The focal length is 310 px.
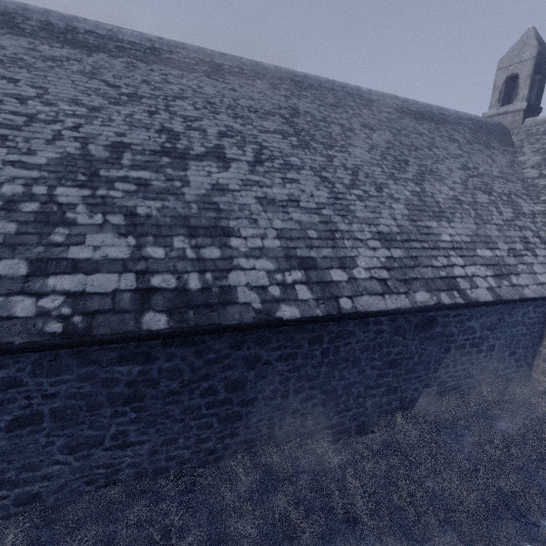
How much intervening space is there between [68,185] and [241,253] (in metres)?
3.04

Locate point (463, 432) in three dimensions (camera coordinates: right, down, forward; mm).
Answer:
(4128, 3457, 6960)

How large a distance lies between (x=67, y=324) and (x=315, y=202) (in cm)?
519

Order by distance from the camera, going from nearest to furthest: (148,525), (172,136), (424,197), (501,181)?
(148,525) → (172,136) → (424,197) → (501,181)

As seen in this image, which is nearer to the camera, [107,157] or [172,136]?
[107,157]

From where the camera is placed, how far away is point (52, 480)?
4.22 metres

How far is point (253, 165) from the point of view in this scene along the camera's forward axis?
7.00 metres

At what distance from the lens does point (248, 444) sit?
18.0 feet

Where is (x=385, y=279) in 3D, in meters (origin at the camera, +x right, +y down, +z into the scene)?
(2.22, 0.13, 6.31)

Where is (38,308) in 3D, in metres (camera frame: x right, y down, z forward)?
(-2.93, 0.45, 3.80)

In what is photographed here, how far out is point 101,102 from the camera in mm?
6668

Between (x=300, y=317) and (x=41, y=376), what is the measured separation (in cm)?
364

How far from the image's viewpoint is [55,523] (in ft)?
13.3

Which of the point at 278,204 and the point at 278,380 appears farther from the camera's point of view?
the point at 278,204

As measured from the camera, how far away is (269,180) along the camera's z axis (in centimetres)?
684

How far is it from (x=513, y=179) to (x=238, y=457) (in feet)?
42.6

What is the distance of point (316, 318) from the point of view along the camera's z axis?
5.22 meters

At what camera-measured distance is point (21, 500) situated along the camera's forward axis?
4108 millimetres

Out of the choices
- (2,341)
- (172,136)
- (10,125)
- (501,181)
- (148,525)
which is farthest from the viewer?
(501,181)

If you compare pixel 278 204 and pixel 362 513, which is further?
pixel 278 204

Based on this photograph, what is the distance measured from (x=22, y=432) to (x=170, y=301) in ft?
8.05

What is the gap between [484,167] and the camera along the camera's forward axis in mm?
11375

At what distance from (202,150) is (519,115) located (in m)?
15.9
